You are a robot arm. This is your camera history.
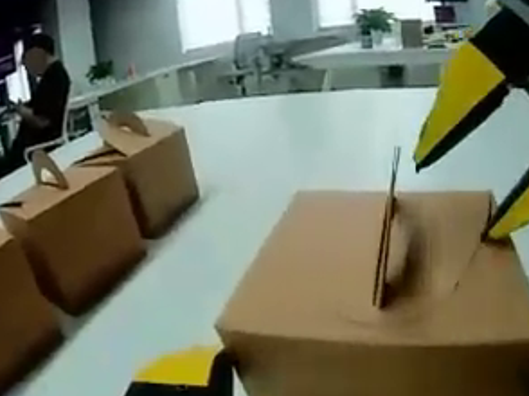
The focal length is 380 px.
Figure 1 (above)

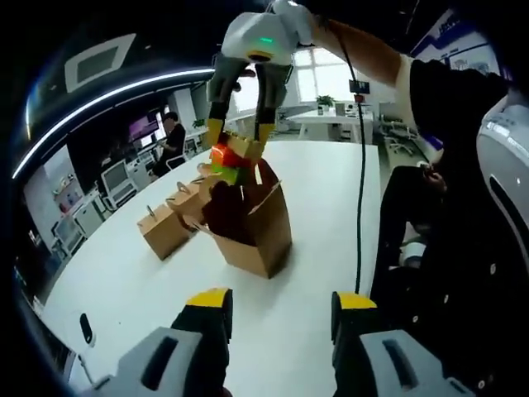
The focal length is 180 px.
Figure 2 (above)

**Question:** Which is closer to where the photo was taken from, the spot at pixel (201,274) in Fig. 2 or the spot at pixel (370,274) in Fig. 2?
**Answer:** the spot at pixel (370,274) in Fig. 2

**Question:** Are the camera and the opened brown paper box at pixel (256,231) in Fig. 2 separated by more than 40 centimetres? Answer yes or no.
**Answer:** no

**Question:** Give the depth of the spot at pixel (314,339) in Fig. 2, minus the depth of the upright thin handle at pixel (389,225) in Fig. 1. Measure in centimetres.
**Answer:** 5.4 centimetres

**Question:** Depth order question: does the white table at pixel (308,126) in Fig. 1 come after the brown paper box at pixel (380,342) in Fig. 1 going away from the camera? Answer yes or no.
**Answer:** yes

